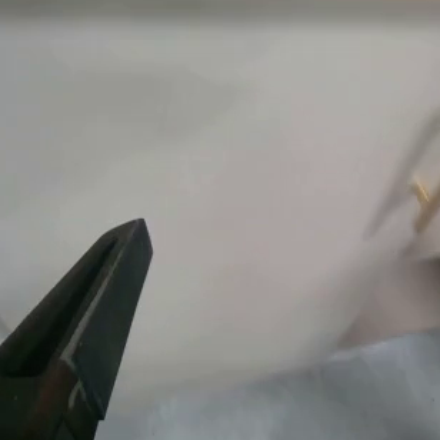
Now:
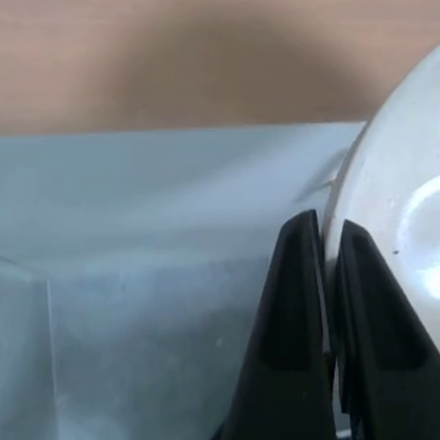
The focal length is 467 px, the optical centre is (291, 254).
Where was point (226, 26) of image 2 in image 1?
out of view
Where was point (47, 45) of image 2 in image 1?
out of view
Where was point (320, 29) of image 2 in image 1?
out of view
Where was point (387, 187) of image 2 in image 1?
out of view
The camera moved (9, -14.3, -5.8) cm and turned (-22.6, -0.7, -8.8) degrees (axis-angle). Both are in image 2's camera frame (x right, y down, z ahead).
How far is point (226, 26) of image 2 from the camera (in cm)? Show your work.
In image 1: out of view, so can't triangulate
Depth by eye: about 21.5 cm
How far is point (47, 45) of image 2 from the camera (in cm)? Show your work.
In image 1: out of view, so can't triangulate
Depth by eye: about 19.3 cm
